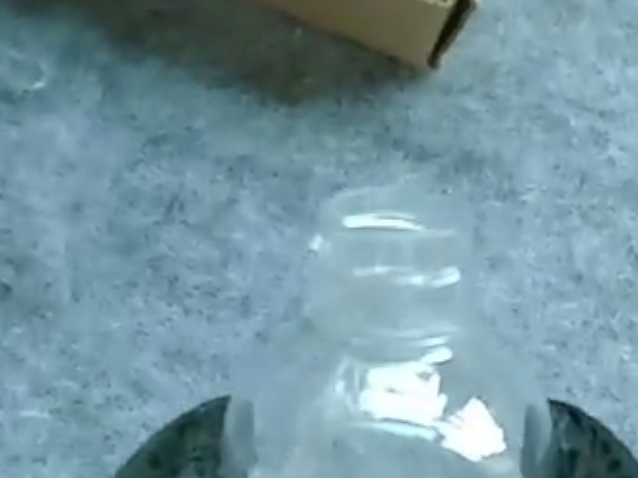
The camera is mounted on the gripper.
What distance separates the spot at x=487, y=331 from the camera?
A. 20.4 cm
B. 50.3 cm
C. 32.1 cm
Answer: A
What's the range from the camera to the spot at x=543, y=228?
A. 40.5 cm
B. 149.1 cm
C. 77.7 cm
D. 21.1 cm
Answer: D
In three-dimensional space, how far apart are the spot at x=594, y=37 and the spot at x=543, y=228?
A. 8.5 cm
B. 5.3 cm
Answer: B
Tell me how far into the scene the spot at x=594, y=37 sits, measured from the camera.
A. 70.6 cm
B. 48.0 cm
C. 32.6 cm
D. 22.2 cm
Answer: D
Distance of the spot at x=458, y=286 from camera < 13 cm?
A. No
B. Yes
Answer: A
